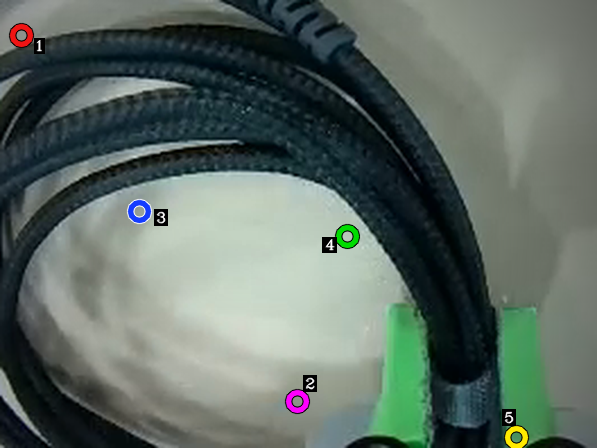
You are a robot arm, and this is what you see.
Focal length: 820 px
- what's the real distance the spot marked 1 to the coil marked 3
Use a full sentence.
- The vector from the spot marked 1 to the coil marked 3 has a length of 0.044 metres.
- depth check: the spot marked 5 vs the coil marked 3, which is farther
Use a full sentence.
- Looking at the spot marked 5 and the coil marked 3, the one further back is the coil marked 3.
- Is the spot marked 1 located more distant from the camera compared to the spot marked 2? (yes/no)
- no
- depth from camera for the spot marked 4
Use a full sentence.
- The spot marked 4 lies at roughly 0.164 metres from the camera.
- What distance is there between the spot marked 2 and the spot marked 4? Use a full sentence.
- The distance of the spot marked 2 from the spot marked 4 is about 0.045 metres.
